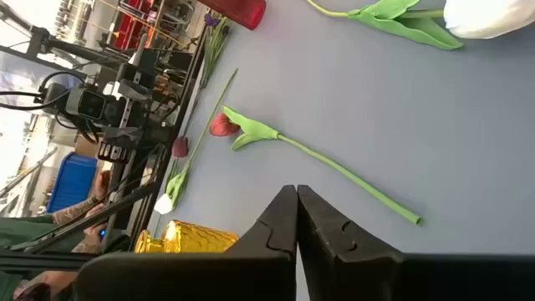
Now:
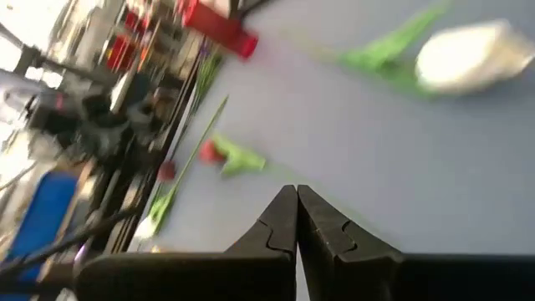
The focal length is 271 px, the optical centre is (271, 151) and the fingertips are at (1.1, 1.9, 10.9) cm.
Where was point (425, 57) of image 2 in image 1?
[449, 6]
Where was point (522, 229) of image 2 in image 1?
out of view
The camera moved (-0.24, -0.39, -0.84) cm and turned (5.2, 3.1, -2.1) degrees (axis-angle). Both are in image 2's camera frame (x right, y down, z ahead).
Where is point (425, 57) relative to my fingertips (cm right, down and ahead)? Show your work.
Same point in image 1: (449, 6)
Lens distortion: small
Corrected for the turn = (449, 6) rotated by (-5.2, -3.1, 2.1) degrees = (426, 46)
Shift in y = 46 - 57 = -11 px
Pixels from centre = 46 - 151 = -105 px
Depth = (focal length · move down - pixels from centre · move ahead) / shift = (271 · (-0.39) - (-105) · (-0.84)) / (-11) = (-105.69 - 88.2) / (-11) = -193.89 / (-11) = 17.6 cm
Right of the camera = (x - centre x) · depth / focal length = (425 - 271) · 17.6 / 271 = 10.0 cm
Down from the camera = (y - centre y) · depth / focal length = (57 - 151) · 17.6 / 271 = -6.1 cm
From the fingertips = (right, down, depth) - fingertips = (10.0, -6.1, 17.6) - (1.1, 1.9, 10.9) = (8.9, -8.0, 6.7) cm
Is that point where the fingertips would close? no
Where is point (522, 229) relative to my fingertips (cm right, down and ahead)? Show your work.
Same point in image 1: out of view, so can't triangulate
Estimated depth ≈ 11.5 cm
Right of the camera = (x - centre x) · depth / focal length = (522 - 271) · 11.5 / 271 = 10.7 cm
Down from the camera = (y - centre y) · depth / focal length = (229 - 151) · 11.5 / 271 = 3.3 cm
From the fingertips = (right, down, depth) - fingertips = (10.7, 3.3, 11.5) - (1.1, 1.9, 10.9) = (9.6, 1.4, 0.6) cm
Is that point where the fingertips would close? no
